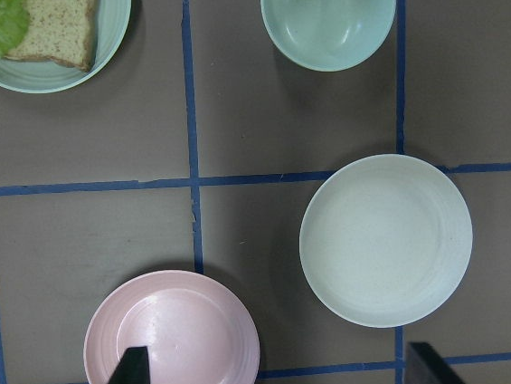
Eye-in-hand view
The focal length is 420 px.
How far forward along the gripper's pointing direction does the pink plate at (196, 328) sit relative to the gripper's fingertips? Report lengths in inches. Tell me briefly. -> Approx. 13.3 inches.
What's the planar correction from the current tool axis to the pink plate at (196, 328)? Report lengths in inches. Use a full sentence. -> The gripper should go 2.7 inches to the left and 5.2 inches down.
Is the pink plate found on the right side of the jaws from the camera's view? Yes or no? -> no
